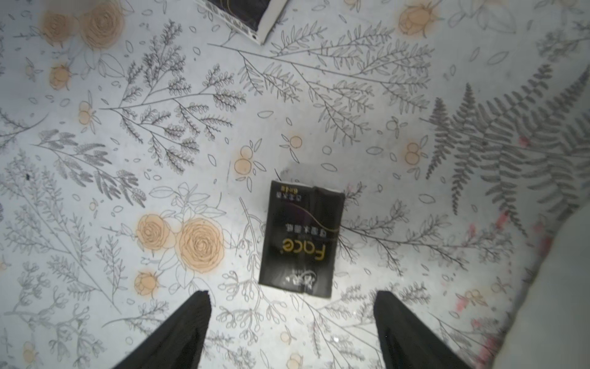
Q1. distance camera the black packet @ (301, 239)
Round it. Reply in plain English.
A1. The camera sees the black packet @ (301, 239) at a depth of 13 cm.

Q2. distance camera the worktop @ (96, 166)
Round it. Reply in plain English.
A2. The camera sees the worktop @ (96, 166) at a depth of 17 cm.

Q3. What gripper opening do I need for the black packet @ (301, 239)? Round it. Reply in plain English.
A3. For the black packet @ (301, 239), the width is 4 cm.

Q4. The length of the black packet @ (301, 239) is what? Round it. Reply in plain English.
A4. Lengthwise, the black packet @ (301, 239) comes in at around 6 cm.

